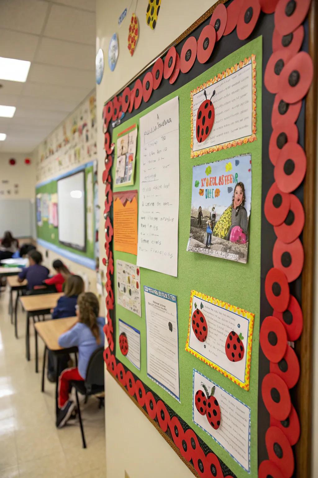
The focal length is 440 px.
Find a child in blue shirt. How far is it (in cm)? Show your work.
Location: (86, 348)
Edge pixels: (59, 428), (94, 294)
Size in the image = √((94 - 59)² + (428 - 294)²) = 138 px
True size ≈ 89.7 cm
Distance from the camera = focal length × true size / size in the image = 440 × 89.7 / 138 = 286.0 cm
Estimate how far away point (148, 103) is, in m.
1.48
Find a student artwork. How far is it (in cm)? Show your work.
Location: (221, 209)
Edge pixels: (217, 256), (226, 159)
Size in the image = √((226 - 217)² + (256 - 159)²) = 97 px
True size ≈ 24.6 cm
Distance from the camera = focal length × true size / size in the image = 440 × 24.6 / 97 = 111.6 cm
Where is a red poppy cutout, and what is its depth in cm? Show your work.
Location: (290, 167)
Edge pixels: (285, 192), (295, 143)
Size in the image = √((295 - 285)² + (192 - 143)²) = 50 px
True size ≈ 10.5 cm
Distance from the camera = focal length × true size / size in the image = 440 × 10.5 / 50 = 92.4 cm
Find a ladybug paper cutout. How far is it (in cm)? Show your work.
Location: (204, 119)
Edge pixels: (201, 142), (214, 90)
Size in the image = √((214 - 201)² + (142 - 90)²) = 54 px
True size ≈ 14.4 cm
Distance from the camera = focal length × true size / size in the image = 440 × 14.4 / 54 = 117.3 cm
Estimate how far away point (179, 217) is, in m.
1.32
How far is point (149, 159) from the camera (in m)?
1.48
